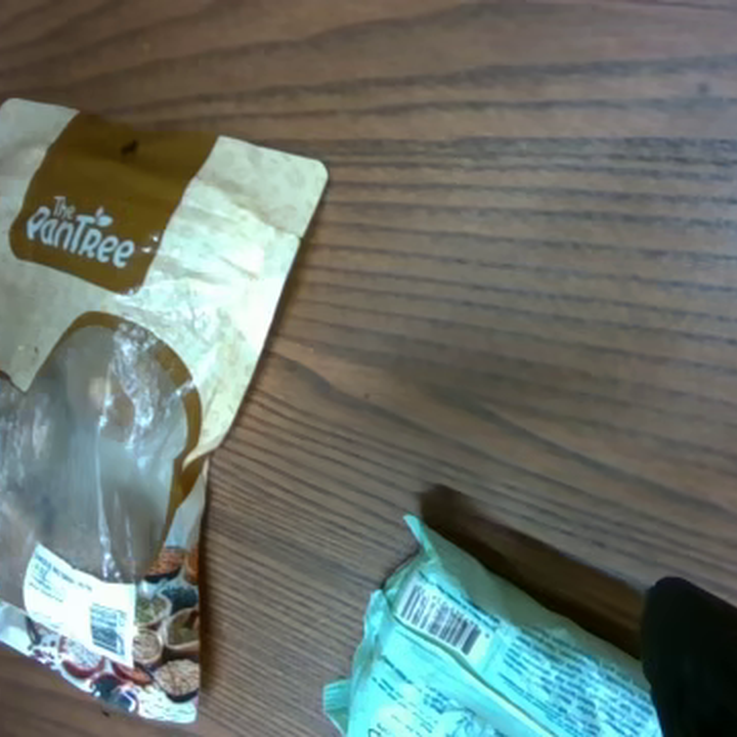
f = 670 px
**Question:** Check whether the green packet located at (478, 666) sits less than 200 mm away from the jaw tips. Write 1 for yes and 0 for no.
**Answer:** 1

